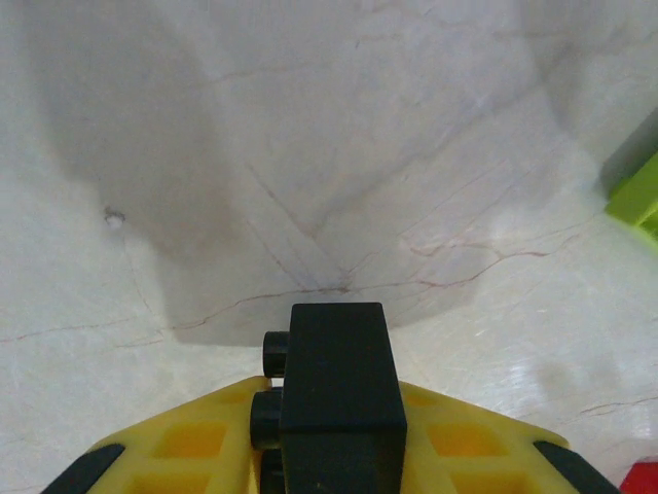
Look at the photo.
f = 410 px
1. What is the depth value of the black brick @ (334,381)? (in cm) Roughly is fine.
7
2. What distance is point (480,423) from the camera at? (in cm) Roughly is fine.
7
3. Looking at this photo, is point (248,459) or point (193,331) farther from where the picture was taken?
point (193,331)
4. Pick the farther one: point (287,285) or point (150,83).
point (287,285)
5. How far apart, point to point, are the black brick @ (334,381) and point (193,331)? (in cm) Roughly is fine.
5
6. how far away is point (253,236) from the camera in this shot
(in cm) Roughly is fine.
9
